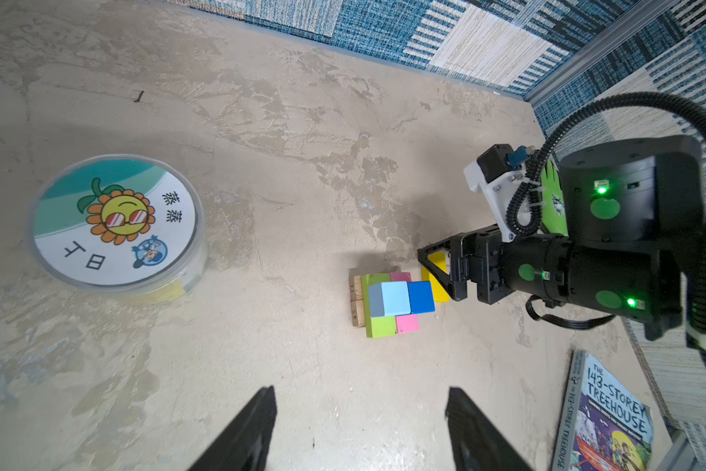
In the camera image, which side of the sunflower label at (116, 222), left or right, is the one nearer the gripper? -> right
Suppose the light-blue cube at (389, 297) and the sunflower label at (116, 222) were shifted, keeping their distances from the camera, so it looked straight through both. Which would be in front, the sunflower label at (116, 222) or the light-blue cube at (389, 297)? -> the sunflower label
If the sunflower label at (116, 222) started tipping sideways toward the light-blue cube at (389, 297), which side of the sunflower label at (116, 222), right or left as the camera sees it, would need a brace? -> right
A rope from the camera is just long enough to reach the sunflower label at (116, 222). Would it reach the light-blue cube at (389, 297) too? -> no
